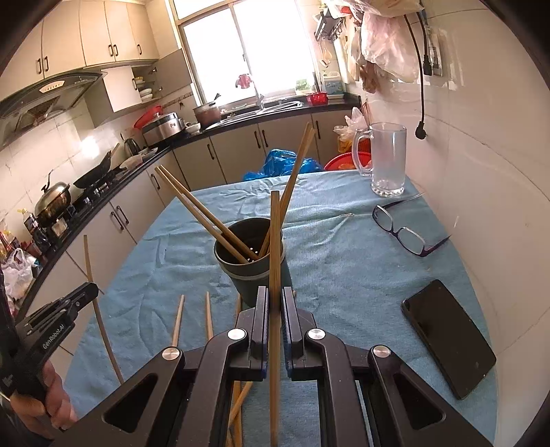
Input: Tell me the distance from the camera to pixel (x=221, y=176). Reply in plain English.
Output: Around 158.4 centimetres.
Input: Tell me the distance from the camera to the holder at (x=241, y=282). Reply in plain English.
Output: Around 23.5 centimetres.
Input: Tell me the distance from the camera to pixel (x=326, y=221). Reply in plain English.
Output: Around 38.6 centimetres.
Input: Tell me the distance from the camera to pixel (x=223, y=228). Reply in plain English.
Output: Around 24.9 centimetres.
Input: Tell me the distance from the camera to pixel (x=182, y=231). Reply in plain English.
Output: Around 47.5 centimetres.
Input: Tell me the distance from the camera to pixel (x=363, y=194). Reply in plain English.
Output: Around 43.1 centimetres.
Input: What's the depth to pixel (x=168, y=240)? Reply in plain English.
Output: Around 46.3 centimetres.
